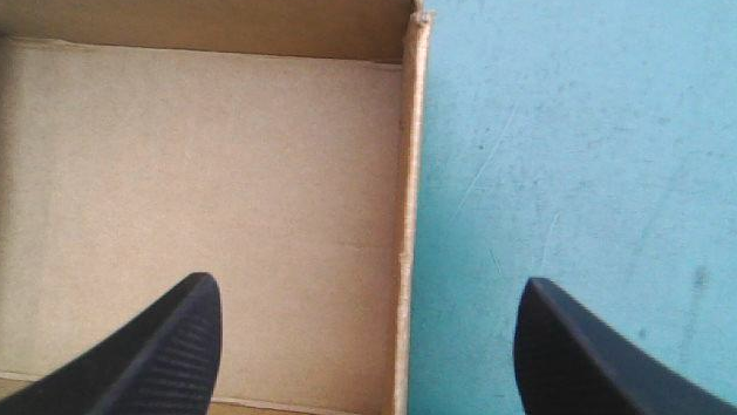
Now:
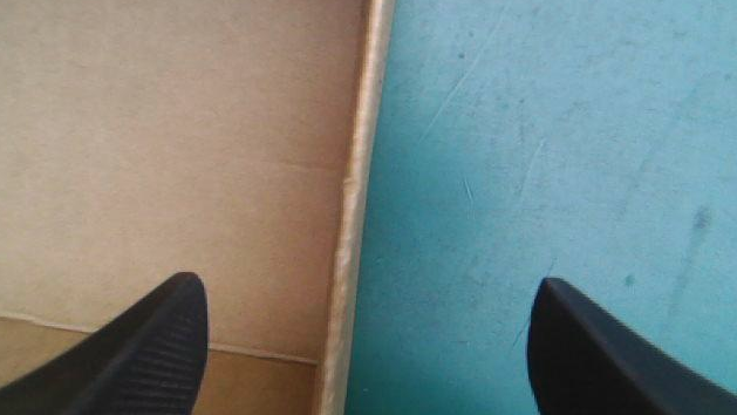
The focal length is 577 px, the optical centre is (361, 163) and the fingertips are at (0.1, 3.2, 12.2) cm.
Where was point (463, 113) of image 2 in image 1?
[486, 194]
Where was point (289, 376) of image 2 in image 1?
out of view
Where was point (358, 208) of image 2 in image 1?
[410, 275]
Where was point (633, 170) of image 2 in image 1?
[636, 237]
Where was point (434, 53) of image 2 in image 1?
[457, 146]
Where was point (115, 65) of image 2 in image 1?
[196, 171]
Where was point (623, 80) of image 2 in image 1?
[620, 160]
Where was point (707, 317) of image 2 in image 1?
[714, 363]
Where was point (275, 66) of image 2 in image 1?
[327, 164]
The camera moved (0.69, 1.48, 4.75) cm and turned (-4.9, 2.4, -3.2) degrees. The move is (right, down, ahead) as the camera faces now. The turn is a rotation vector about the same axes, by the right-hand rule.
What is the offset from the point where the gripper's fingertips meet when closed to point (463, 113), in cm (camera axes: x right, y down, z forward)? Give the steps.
Match in image 1: (486, 194)
Lens distortion: small
Without the rotation = (486, 194) rotated by (4.9, -2.4, 3.2) degrees = (460, 151)
Parallax in y = 151 - 113 = 38 px
Pixels from centre = 151 - 163 = -12 px
Depth = (focal length * move down - pixels from centre * move ahead) / parallax = (577 * 1.48 - (-12) * 4.75) / 38 = (853.96 - (-57)) / 38 = 910.96 / 38 = 24.0 cm
Right of the camera = (x - centre x) * depth / focal length = (463 - 361) * 24.0 / 577 = 4.2 cm
Down from the camera = (y - centre y) * depth / focal length = (113 - 163) * 24.0 / 577 = -2.1 cm
From the fingertips = (right, down, depth) - fingertips = (4.2, -2.1, 24.0) - (0.1, 3.2, 12.2) = (4.1, -5.3, 11.8) cm
If I closed now, would that point be between the fingertips? no
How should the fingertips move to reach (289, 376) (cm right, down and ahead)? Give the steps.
Match in image 1: out of view, so can't triangulate
Depth by eye ~ 24.2 cm
Right of the camera = (x - centre x) * depth / focal length = (289 - 361) * 24.2 / 577 = -3.0 cm
Down from the camera = (y - centre y) * depth / focal length = (376 - 163) * 24.2 / 577 = 8.9 cm
From the fingertips = (right, down, depth) - fingertips = (-3.0, 8.9, 24.2) - (0.1, 3.2, 12.2) = (-3.1, 5.7, 12.0) cm
If I closed now, would that point be between the fingertips? no
